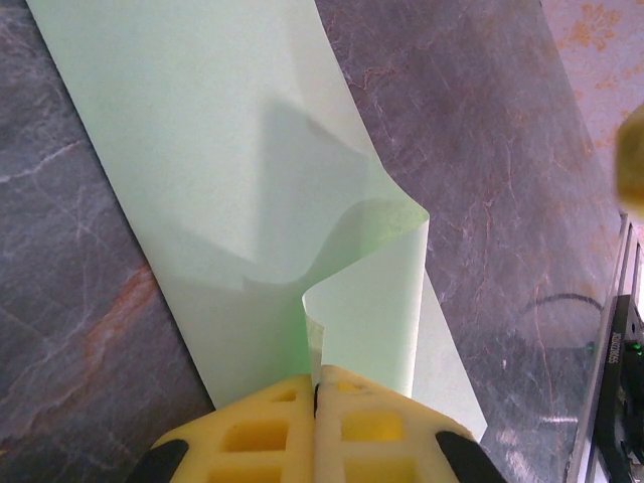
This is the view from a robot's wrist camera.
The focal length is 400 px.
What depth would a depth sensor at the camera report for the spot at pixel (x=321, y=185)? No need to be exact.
127 mm
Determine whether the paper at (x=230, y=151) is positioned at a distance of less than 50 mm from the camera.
no
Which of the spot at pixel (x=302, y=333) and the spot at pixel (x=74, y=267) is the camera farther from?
the spot at pixel (x=302, y=333)
